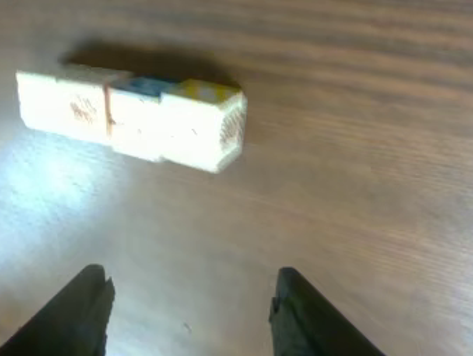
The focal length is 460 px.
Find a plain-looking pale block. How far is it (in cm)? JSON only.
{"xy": [202, 107], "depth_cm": 20.1}
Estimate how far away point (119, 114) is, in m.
0.22
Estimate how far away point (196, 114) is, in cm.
20.3
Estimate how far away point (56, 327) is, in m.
0.07
